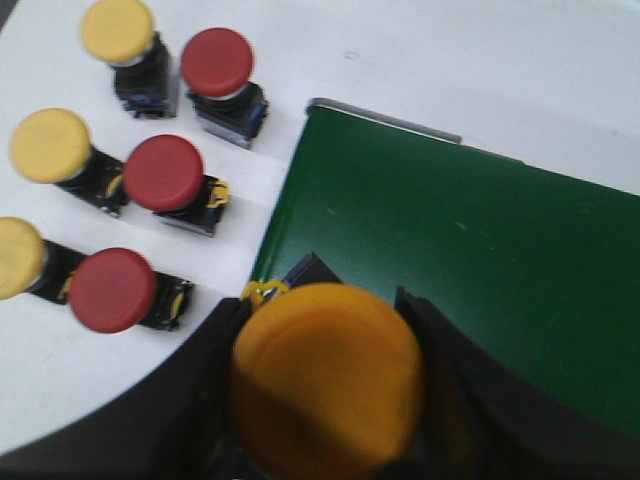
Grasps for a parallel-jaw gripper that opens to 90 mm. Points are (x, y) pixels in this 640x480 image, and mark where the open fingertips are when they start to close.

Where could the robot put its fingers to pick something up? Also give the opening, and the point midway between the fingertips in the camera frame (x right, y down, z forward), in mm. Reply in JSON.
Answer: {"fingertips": [[174, 105], [277, 72]], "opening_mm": 61, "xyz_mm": [-54, -73, 278]}

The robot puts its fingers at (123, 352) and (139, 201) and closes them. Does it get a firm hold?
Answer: No

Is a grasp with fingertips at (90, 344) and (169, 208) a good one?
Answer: No

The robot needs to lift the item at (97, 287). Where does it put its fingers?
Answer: [[113, 356], [153, 237]]

